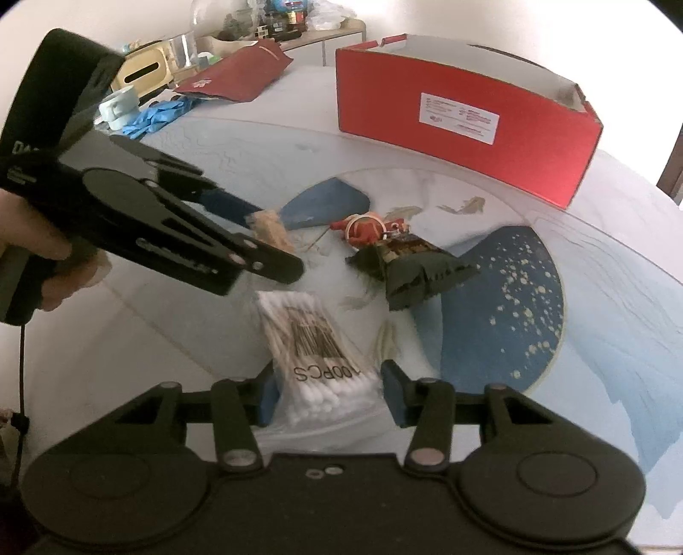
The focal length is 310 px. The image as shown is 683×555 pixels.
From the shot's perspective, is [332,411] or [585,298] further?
[585,298]

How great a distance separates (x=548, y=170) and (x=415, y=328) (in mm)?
216

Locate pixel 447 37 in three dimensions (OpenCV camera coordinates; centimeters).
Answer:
(40.5, -90.9, 81.4)

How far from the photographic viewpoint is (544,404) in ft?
0.509

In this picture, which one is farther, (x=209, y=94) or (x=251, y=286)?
(x=209, y=94)

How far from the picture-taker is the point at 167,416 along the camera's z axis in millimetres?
68

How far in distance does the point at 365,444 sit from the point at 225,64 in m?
0.664

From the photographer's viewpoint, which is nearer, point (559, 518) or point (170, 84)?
point (559, 518)

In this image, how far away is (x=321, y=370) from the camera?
0.419ft

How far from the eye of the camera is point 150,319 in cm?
20.5

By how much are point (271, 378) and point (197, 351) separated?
9.8 cm

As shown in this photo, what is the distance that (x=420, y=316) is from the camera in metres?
0.198

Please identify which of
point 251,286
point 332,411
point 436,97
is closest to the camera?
point 332,411

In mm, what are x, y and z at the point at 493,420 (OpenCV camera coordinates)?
(41, 33, 69)

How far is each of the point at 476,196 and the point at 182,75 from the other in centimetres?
64.6

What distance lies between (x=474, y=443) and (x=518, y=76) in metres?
0.469

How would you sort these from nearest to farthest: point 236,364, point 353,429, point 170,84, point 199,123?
point 353,429
point 236,364
point 199,123
point 170,84

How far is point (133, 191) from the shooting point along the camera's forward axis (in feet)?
0.392

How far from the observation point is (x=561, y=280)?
8.23 inches

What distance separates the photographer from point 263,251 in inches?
6.50

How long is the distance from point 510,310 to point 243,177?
273mm

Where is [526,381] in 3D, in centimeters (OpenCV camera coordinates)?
(11.9, 5.6, 16.5)

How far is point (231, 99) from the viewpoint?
450 mm
